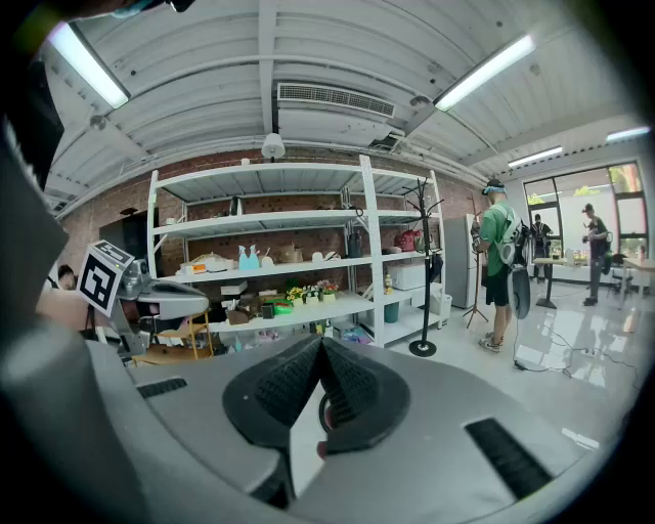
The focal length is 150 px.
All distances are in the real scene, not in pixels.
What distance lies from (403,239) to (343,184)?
3.009 feet

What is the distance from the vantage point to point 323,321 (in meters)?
1.47

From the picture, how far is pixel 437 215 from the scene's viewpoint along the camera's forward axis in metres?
1.51

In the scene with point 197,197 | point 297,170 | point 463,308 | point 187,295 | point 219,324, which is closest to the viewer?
point 187,295

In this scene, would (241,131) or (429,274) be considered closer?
(429,274)

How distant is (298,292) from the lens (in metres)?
1.45

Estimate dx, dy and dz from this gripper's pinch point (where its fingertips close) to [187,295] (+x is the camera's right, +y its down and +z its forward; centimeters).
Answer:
(-20.2, -0.2, 8.0)

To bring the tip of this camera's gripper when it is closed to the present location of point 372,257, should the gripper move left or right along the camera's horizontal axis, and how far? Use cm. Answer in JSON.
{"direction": "right", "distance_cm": 41.4}

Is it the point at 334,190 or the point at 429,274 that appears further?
the point at 334,190

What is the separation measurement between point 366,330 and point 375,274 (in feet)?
2.73

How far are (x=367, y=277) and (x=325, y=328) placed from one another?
0.95 metres

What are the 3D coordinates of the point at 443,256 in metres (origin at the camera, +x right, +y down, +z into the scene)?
(1.369, -0.059, 1.541)

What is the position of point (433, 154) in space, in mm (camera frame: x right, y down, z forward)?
(1668, -1663, 1819)

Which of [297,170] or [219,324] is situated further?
[297,170]

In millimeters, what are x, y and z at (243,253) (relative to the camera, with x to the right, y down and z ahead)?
(-656, -65, 1146)

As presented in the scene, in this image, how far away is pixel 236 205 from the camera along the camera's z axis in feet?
3.76

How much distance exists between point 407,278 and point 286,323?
4.234 ft

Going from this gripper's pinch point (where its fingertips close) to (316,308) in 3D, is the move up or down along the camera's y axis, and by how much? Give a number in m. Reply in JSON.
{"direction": "down", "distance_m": 0.374}

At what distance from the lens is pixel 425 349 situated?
132.0cm

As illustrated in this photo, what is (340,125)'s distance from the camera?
1.41m

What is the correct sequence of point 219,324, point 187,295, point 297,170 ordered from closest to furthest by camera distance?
1. point 187,295
2. point 219,324
3. point 297,170

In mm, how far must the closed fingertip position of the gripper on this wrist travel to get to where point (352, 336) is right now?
1514

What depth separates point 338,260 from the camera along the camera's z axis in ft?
4.11

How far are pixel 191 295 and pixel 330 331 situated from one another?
56.94 inches

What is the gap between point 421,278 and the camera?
5.212 feet

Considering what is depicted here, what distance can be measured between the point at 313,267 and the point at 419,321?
4.758ft

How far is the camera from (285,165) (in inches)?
43.28
